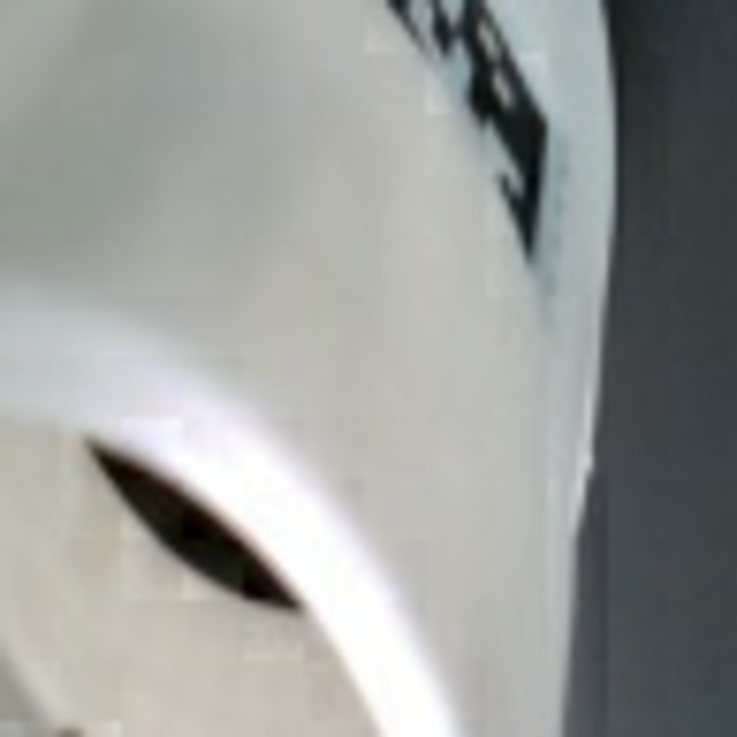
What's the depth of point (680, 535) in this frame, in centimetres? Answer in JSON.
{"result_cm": 17.9}
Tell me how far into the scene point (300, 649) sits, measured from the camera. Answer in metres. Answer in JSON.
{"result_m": 0.173}
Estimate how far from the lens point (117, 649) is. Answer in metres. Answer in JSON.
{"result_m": 0.165}
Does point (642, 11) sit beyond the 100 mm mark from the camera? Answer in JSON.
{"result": true}
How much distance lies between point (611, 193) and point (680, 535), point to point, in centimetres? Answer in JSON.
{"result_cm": 3.7}
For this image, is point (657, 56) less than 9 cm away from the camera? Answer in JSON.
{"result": false}
